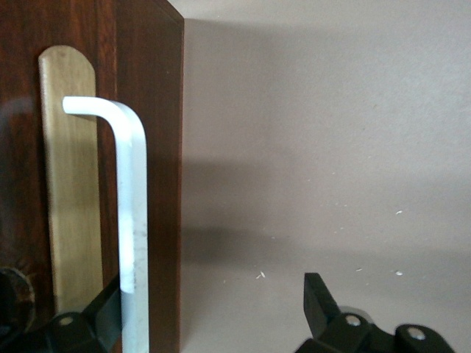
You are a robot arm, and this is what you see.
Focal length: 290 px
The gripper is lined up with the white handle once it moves four centimetres left and nine centimetres up.
